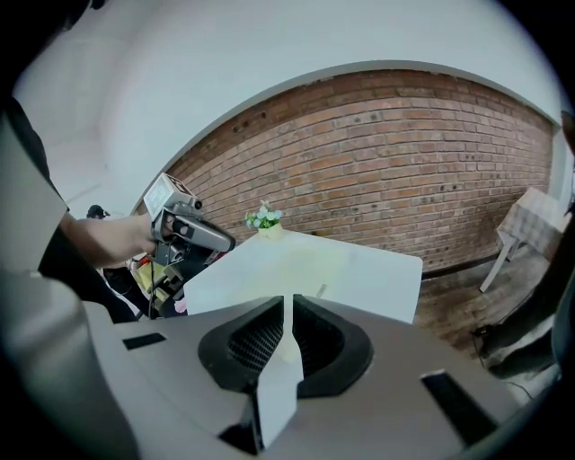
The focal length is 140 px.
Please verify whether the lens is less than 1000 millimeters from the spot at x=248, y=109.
Yes.
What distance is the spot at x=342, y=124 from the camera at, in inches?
Depth: 22 inches.
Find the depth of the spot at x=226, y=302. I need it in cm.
Its depth is about 42 centimeters.
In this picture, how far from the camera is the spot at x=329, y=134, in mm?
Roughly 590 millimeters.
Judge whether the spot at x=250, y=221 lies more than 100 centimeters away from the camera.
No.
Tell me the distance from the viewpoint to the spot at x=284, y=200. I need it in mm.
Depth: 841 millimeters.
